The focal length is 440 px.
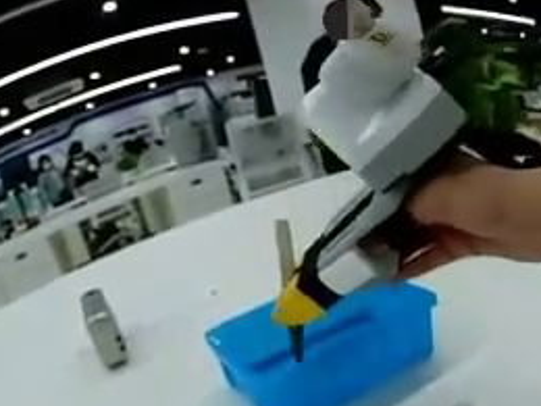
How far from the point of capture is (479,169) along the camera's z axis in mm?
214

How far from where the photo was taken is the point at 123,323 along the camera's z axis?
1.910 ft

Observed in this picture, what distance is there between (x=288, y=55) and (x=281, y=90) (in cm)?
37.0

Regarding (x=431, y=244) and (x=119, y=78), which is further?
(x=119, y=78)

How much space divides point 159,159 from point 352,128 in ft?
18.371

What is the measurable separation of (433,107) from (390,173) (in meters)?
0.041

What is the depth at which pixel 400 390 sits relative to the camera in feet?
0.984

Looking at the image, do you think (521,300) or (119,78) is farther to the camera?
(119,78)

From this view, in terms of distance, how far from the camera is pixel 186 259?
2.656 feet

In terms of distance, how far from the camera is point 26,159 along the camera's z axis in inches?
200.43

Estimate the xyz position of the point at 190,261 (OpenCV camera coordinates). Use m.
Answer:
(-0.146, 0.104, 0.792)

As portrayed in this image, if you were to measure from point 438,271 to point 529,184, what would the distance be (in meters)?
0.314

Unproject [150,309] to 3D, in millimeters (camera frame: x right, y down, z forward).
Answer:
(-173, 147, 603)

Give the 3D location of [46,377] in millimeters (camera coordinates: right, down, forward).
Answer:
(-290, 202, 477)

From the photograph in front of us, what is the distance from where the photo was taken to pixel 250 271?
64.3 cm

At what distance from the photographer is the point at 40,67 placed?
4.421 metres

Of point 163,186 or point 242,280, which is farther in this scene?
point 163,186

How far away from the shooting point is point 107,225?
491.9 centimetres

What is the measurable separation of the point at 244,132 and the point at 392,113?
2.877 metres

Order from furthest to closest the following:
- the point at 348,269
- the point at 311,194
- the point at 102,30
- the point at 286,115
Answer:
the point at 102,30, the point at 286,115, the point at 311,194, the point at 348,269

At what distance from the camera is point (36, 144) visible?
512.6 centimetres

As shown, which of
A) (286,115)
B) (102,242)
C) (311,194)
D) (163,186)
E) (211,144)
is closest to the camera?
(311,194)

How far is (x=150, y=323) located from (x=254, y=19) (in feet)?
12.804
